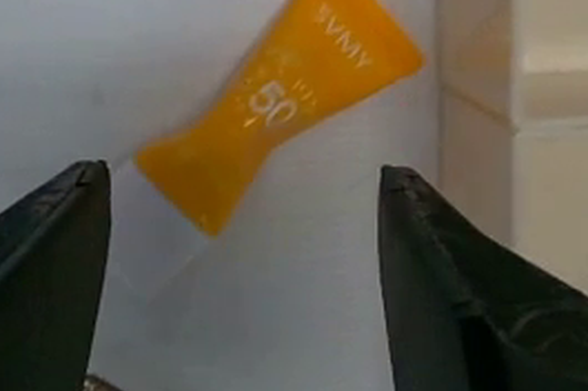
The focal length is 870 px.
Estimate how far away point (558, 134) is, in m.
0.22
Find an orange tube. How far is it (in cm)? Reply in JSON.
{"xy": [336, 47], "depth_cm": 26.7}
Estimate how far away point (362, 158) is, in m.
0.29
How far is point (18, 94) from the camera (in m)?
0.28
